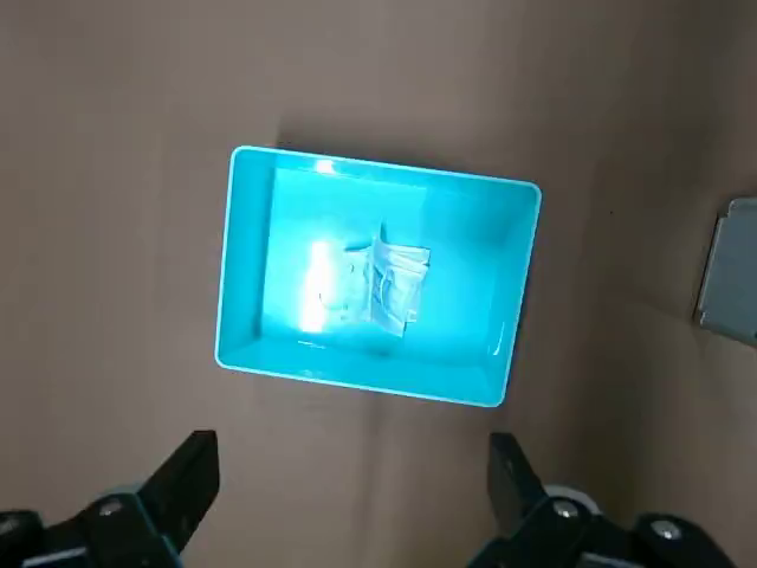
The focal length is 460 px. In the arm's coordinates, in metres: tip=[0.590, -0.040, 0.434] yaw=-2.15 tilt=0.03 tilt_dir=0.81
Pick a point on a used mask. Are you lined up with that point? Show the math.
Used mask: pixel (393, 284)
Spot straight below the gripper: (391, 289)
Offset right in the picture ~ 0.003 m
Offset up in the picture ~ 0.007 m
Picture right, in the arm's axes = (cos(yaw), sin(yaw)) = (cos(-2.15), sin(-2.15)) = (-0.547, -0.837)
Picture up, in the arm's axes = (-sin(yaw), cos(yaw)) = (0.837, -0.547)
Move = offset right * picture right + offset up * picture up = 0.003 * (-0.547, -0.837) + 0.007 * (0.837, -0.547) = (0.004, -0.006) m
New position = tip + move = (0.590, -0.040) + (0.004, -0.006) = (0.594, -0.046) m
Distance to move = sqrt(0.004**2 + (-0.006)**2) = 0.007 m
Lined up (within 0.02 m)? 0.007 < 0.02, so yes
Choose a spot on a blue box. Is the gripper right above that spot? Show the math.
Blue box: pixel (376, 354)
Spot straight below the gripper: (391, 289)
Offset right in the picture ~ -0.019 m
Offset up in the picture ~ -0.086 m
Picture right, in the arm's axes = (cos(yaw), sin(yaw)) = (cos(-2.15), sin(-2.15)) = (-0.547, -0.837)
Picture up, in the arm's axes = (-sin(yaw), cos(yaw)) = (0.837, -0.547)
Move = offset right * picture right + offset up * picture up = -0.019 * (-0.547, -0.837) + (-0.086) * (0.837, -0.547) = (-0.062, 0.063) m
New position = tip + move = (0.590, -0.040) + (-0.062, 0.063) = (0.528, 0.023) m
Distance to move = sqrt((-0.062)**2 + 0.063**2) = 0.088 m
Lined up (within 0.02 m)? 0.088 >= 0.02, so no
